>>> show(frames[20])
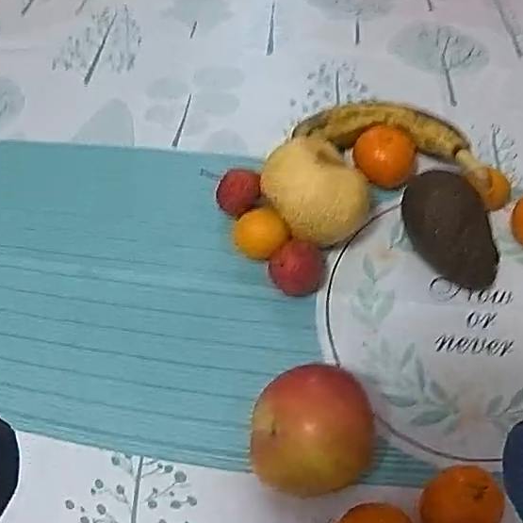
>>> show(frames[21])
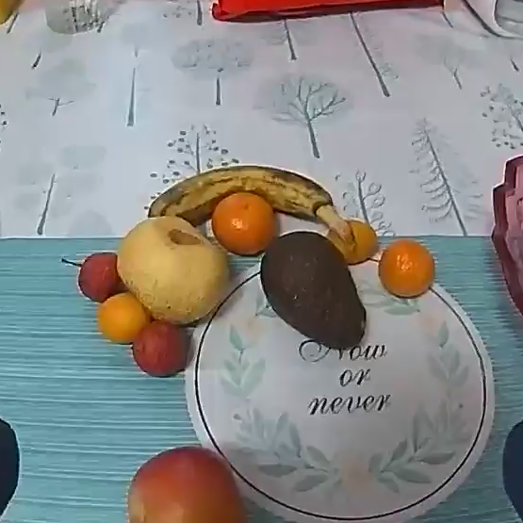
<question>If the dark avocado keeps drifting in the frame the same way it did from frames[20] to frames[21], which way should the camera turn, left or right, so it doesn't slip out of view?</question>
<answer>left</answer>
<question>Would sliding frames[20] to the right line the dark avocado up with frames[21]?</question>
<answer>no</answer>
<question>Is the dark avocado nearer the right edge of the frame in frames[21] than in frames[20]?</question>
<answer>no</answer>
